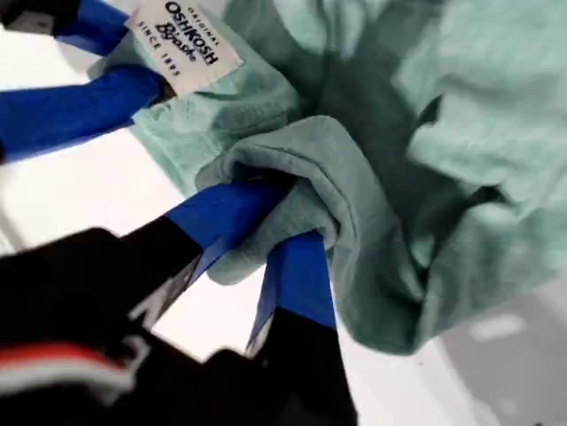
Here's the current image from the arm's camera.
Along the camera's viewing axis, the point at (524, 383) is 17.0 centimetres out.
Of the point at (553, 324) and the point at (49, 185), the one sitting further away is the point at (49, 185).
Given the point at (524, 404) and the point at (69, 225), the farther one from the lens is the point at (69, 225).
